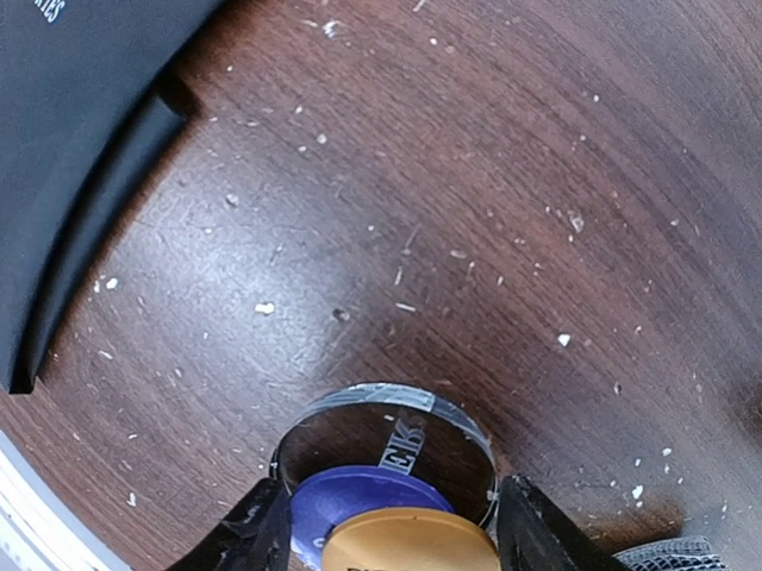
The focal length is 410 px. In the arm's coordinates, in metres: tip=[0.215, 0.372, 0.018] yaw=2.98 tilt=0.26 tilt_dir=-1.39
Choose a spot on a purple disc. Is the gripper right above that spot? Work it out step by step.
Purple disc: pixel (357, 494)
Where the gripper would land: (392, 499)
Gap right in the image ~ -0.006 m
Gap up in the image ~ 0.011 m
Image right, in the arm's axes = (cos(yaw), sin(yaw)) = (cos(2.98), sin(2.98)) = (-0.987, 0.161)
Image up, in the arm's axes = (-sin(yaw), cos(yaw)) = (-0.161, -0.987)
Move = gap right * image right + gap up * image up = -0.006 * (-0.987, 0.161) + 0.011 * (-0.161, -0.987) = (0.004, -0.012) m
New position = tip + move = (0.215, 0.372) + (0.004, -0.012) = (0.219, 0.360) m
Distance to move = sqrt(0.004**2 + (-0.012)**2) = 0.013 m
Lined up (within 0.02 m)? 0.013 < 0.02, so yes
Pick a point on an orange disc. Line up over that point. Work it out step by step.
Orange disc: pixel (411, 545)
Where the gripper would land: (392, 499)
Gap right in the image ~ 0.006 m
Gap up in the image ~ 0.005 m (measured in the arm's xy plane; from this camera angle, the point appears below the landing spot)
Image right, in the arm's axes = (cos(yaw), sin(yaw)) = (cos(2.98), sin(2.98)) = (-0.987, 0.161)
Image up, in the arm's axes = (-sin(yaw), cos(yaw)) = (-0.161, -0.987)
Move = gap right * image right + gap up * image up = 0.006 * (-0.987, 0.161) + 0.005 * (-0.161, -0.987) = (-0.007, -0.004) m
New position = tip + move = (0.215, 0.372) + (-0.007, -0.004) = (0.208, 0.368) m
Distance to move = sqrt((-0.007)**2 + (-0.004)**2) = 0.008 m
Lined up before moving (within 0.02 m)? 0.008 < 0.02, so yes
